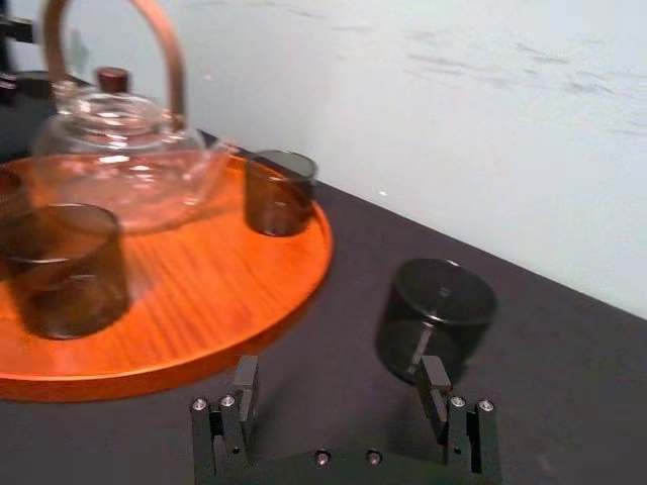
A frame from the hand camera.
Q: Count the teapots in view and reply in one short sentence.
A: There is one teapot in view.
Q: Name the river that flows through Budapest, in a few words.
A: The Danube River
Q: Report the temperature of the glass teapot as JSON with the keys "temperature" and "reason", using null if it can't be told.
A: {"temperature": null, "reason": "The photo can't show how hot or cold the teapot is."}
Q: What's farther from the viewpoint: the round wooden tray at (212, 293) or the surface at (432, 114)?
A: surface at (432, 114)
Q: Judging by depth only, is the surface at (532, 157) nearer to the viewer than the surface at (352, 367)? Write 1 for yes and 0 for no.
A: 0
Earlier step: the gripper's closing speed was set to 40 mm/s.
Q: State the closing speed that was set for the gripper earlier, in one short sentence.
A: The gripper's closing speed was set to 40 mm/s.
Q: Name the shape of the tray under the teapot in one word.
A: Round
Q: The surface at (474, 390) is how far from the camera, in centimetres? Leave out the unit.
A: 25.8
